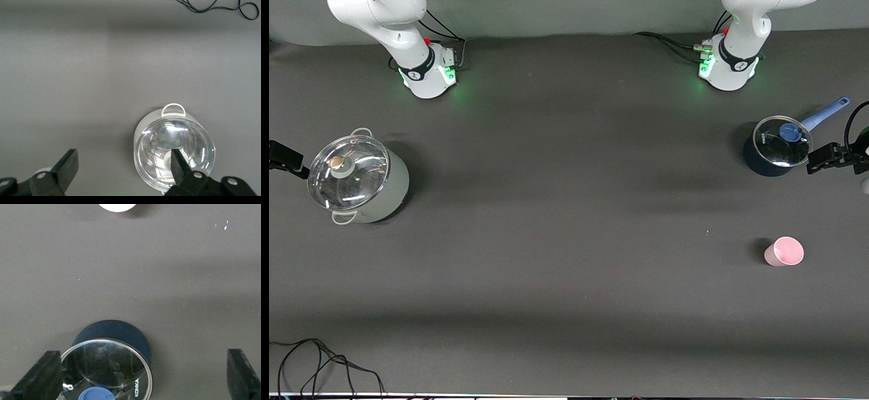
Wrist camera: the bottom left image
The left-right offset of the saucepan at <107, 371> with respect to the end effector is 9.0 cm left.
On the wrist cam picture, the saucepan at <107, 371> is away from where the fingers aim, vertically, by 16.4 cm down.
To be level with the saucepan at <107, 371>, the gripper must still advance 32.6 cm.
